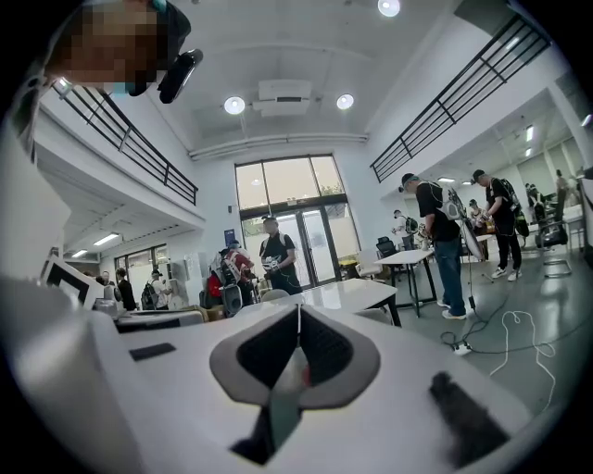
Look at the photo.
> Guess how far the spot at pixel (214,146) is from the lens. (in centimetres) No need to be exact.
353 centimetres
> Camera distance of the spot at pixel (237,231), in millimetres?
3716 millimetres
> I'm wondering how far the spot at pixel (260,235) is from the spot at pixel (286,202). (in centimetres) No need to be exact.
131 centimetres
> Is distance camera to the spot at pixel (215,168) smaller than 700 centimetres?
yep
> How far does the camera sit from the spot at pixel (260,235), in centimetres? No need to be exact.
408 centimetres
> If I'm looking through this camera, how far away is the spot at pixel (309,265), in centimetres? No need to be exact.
414 centimetres
